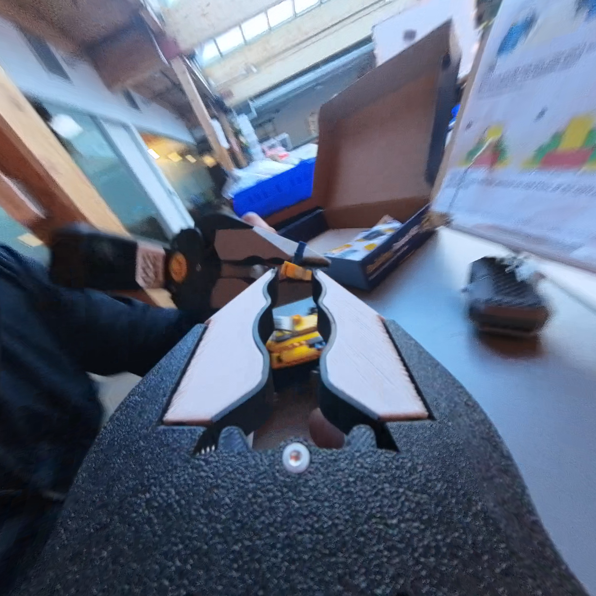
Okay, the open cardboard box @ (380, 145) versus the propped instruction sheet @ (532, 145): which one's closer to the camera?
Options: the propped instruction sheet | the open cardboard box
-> the propped instruction sheet
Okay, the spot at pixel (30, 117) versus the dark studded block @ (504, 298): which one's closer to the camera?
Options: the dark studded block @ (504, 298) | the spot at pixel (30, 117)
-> the dark studded block @ (504, 298)
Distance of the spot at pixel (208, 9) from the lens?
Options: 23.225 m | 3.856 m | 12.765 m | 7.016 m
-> 3.856 m
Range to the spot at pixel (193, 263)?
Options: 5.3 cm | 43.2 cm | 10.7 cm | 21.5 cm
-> 21.5 cm
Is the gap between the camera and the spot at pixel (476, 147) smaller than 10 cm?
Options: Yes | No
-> No
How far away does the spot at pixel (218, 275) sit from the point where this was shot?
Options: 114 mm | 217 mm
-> 217 mm
